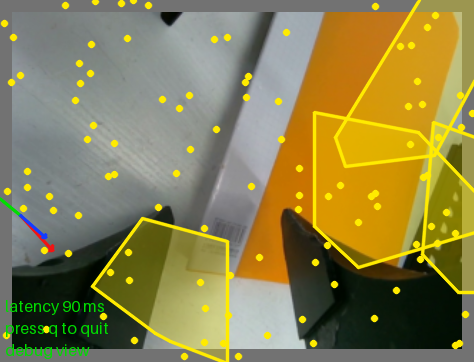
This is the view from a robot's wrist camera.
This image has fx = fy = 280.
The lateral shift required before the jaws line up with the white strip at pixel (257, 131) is 1.8 cm right.
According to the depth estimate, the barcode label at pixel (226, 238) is 16.1 cm from the camera.
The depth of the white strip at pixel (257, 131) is 16.2 cm.
